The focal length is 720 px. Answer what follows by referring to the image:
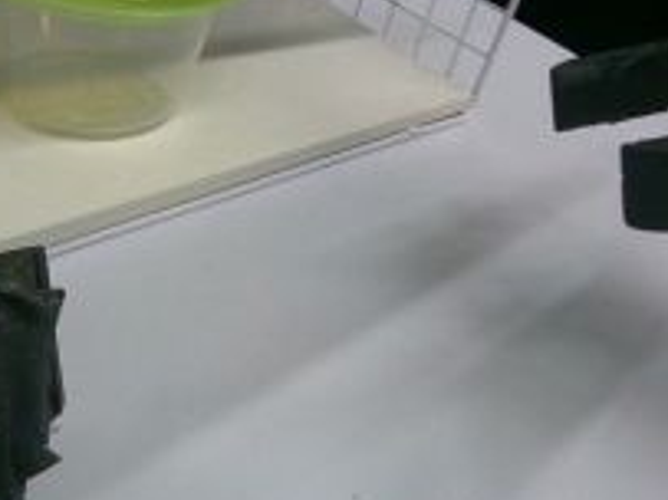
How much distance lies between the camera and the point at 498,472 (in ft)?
0.739

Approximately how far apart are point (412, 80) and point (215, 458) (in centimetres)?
26.7

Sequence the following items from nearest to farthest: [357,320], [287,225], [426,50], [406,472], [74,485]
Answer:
[74,485] < [406,472] < [357,320] < [287,225] < [426,50]

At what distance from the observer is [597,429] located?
0.252 metres

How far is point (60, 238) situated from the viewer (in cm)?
24.2

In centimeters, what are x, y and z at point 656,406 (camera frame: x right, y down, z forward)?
(12.3, 6.0, 27.0)

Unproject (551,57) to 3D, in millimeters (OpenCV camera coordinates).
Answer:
(166, -148, 546)

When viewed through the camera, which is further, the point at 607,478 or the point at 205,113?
the point at 205,113

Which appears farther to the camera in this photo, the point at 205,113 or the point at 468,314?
the point at 205,113

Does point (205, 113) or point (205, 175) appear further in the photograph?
point (205, 113)

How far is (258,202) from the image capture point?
300 mm

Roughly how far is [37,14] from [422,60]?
282mm

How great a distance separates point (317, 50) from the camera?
0.400m

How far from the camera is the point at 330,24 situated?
1.423ft

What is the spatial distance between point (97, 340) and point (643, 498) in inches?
7.23

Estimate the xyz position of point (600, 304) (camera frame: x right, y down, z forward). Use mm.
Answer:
(117, 24, 312)

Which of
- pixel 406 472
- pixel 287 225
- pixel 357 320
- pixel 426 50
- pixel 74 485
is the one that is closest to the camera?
pixel 74 485

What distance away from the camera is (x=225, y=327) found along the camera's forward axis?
0.241m

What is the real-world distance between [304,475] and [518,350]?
10.8cm

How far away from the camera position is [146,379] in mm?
215

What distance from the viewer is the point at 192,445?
20.3 cm

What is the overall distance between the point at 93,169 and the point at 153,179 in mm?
21

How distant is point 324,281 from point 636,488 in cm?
13.0
